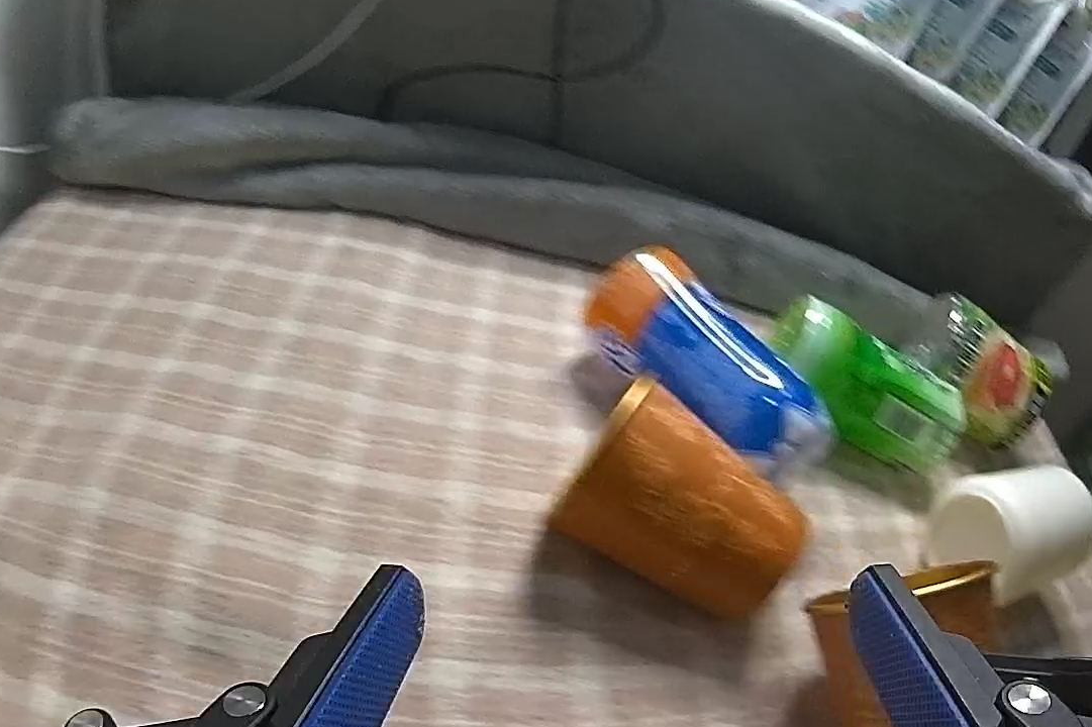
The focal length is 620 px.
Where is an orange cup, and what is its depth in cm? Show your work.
Position in the image: (662, 496)
Opposite edges: (647, 578), (728, 447)
Size in the image = √((728 - 647)² + (578 - 447)²) = 154 px
True size ≈ 5.6 cm
Distance = focal length · true size / size in the image = 620 · 5.6 / 154 = 22.5 cm
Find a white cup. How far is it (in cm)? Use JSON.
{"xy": [1032, 518], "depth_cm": 25.9}
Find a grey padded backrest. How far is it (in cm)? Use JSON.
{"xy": [758, 108], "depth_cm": 36.5}
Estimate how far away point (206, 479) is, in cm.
19.1
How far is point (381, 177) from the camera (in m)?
0.325
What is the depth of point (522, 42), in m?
0.318
